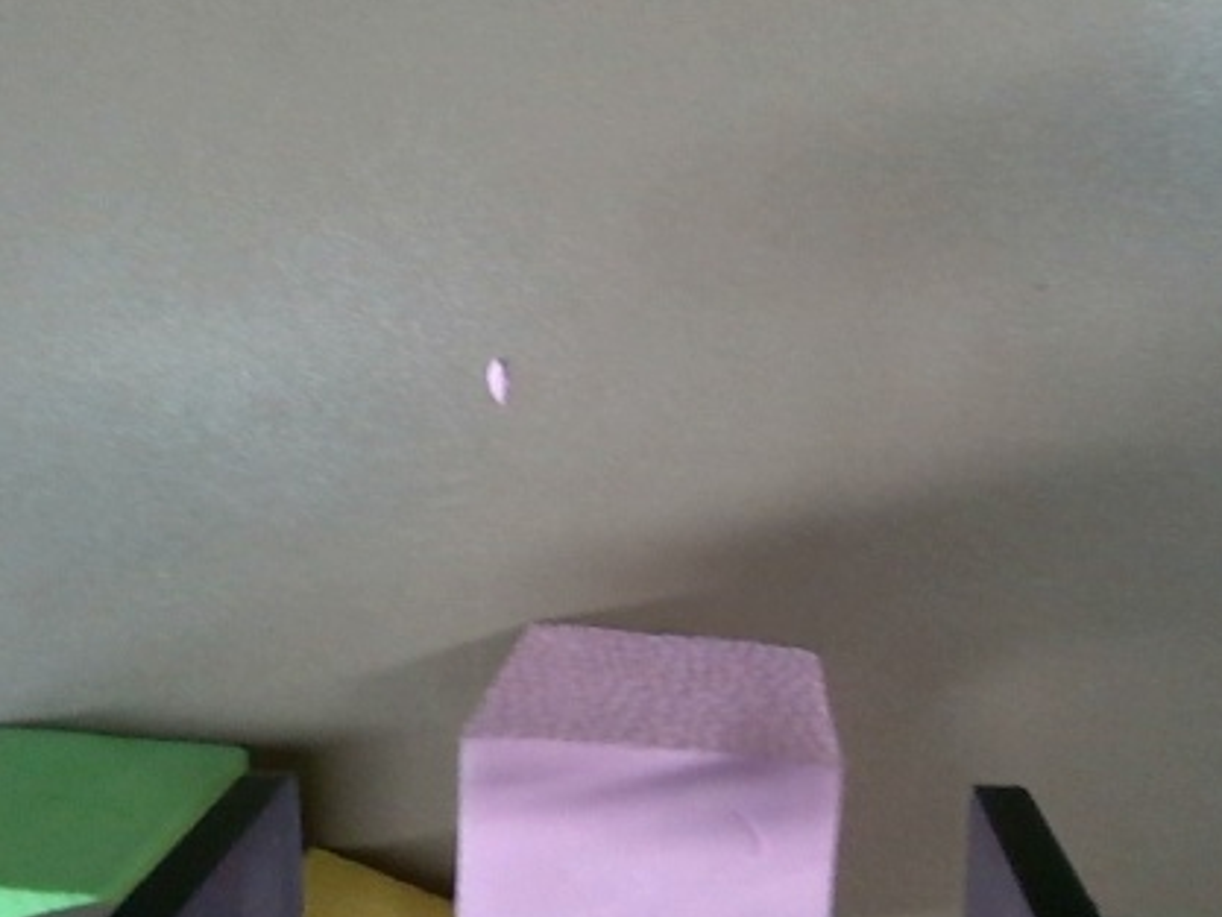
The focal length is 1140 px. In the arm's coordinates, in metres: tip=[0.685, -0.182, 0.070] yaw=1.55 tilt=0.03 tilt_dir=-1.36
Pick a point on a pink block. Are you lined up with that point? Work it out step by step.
Pink block: at (649, 774)
Spot straight below the gripper: (644, 797)
Error right in the picture: about 0.001 m
Error up in the picture: about 0.003 m
Picture right, in the arm's axes = (cos(yaw), sin(yaw)) = (cos(1.55), sin(1.55)) = (0.021, 1.000)
Picture up, in the arm's axes = (-sin(yaw), cos(yaw)) = (-1.000, 0.021)
Move = error right * picture right + error up * picture up = 0.001 * (0.021, 1.000) + 0.003 * (-1.000, 0.021) = (-0.003, 0.001) m
Target = tip + move = (0.685, -0.182) + (-0.003, 0.001) = (0.682, -0.181) m
Distance to move = sqrt((-0.003)^2 + 0.001^2) = 0.003 m
Lined up (within 0.02 m)? 0.003 < 0.02, so yes
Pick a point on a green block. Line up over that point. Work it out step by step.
Green block: at (24, 824)
Spot straight below the gripper: (644, 797)
Error right in the picture: about -0.117 m
Error up in the picture: about -0.016 m
Picture right, in the arm's axes = (cos(yaw), sin(yaw)) = (cos(1.55), sin(1.55)) = (0.021, 1.000)
Picture up, in the arm's axes = (-sin(yaw), cos(yaw)) = (-1.000, 0.021)
Move = error right * picture right + error up * picture up = -0.117 * (0.021, 1.000) + (-0.016) * (-1.000, 0.021) = (0.014, -0.117) m
Target = tip + move = (0.685, -0.182) + (0.014, -0.117) = (0.699, -0.299) m
Distance to move = sqrt(0.014^2 + (-0.117)^2) = 0.118 m
Lined up before the move (within 0.02 m)? 0.118 >= 0.02, so no
